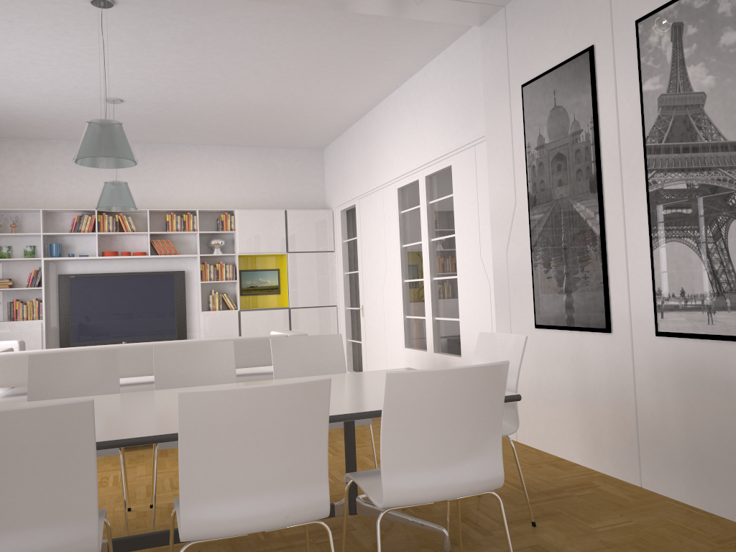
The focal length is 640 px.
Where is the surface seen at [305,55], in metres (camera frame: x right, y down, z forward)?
(-0.61, -2.00, 6.16)

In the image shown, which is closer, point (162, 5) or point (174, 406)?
point (174, 406)

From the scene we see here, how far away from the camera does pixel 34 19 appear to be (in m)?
5.13

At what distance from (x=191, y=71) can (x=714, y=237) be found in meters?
5.15

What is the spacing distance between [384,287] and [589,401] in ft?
13.2

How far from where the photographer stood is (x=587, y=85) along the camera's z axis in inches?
157

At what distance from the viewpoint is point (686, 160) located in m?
3.29

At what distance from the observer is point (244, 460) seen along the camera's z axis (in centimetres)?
198

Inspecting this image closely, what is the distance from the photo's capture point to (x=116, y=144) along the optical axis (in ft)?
15.3

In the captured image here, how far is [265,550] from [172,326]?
6.53 metres

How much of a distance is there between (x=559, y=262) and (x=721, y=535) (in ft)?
6.17

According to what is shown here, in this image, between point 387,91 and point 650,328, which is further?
point 387,91

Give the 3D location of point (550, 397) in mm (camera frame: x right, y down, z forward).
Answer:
(1275, 941, 4461)

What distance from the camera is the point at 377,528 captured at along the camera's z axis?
219 centimetres

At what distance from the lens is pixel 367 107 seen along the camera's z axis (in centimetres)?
799

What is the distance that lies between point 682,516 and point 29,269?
8.27 metres

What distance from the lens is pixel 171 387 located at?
148 inches

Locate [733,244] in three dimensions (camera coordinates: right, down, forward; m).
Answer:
(1.74, -0.09, 3.04)

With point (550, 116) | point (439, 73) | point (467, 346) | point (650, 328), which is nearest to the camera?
point (650, 328)

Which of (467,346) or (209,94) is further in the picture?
(209,94)

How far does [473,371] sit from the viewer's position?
2.18 m

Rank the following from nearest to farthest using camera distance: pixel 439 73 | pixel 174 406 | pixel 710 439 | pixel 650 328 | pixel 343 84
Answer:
1. pixel 174 406
2. pixel 710 439
3. pixel 650 328
4. pixel 439 73
5. pixel 343 84

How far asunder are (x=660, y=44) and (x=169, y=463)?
422cm
